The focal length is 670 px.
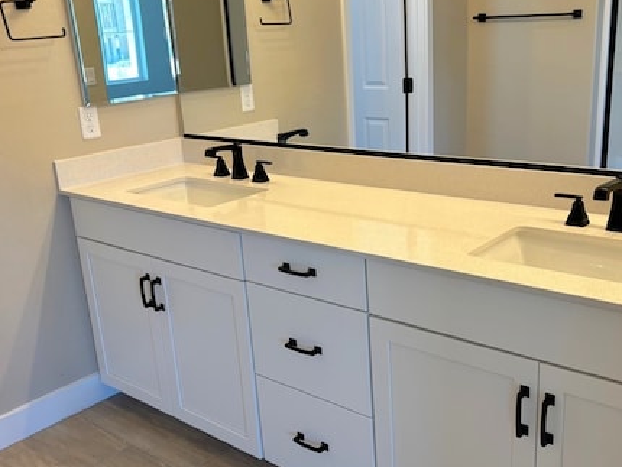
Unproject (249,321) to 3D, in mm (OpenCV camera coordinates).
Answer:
(-181, 261, 1991)

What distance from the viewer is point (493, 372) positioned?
4.79 ft

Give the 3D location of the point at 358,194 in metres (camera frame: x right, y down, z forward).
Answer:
(0.15, -0.13, 2.19)

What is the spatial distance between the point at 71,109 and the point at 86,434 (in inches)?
47.2

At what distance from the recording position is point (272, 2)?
8.32ft

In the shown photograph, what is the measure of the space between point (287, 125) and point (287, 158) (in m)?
0.13

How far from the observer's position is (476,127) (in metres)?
1.94

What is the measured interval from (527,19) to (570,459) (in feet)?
3.66

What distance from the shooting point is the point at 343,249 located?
166 centimetres

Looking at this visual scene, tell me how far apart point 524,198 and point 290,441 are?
3.25 ft

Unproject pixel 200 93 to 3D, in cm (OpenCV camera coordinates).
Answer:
(-45, -57, 277)

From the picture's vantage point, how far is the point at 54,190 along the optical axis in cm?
248

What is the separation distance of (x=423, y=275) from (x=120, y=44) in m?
1.65

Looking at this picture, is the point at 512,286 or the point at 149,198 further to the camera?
the point at 149,198

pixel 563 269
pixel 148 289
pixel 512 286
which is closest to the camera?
pixel 512 286

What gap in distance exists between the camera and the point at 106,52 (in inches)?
100

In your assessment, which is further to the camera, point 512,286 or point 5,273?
point 5,273

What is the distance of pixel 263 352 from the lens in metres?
1.98

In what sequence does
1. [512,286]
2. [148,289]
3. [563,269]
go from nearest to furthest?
[512,286] < [563,269] < [148,289]

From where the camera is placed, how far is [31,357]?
2511 mm

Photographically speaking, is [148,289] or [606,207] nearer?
[606,207]

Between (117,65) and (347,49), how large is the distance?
91cm

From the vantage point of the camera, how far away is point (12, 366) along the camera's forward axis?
8.08 feet
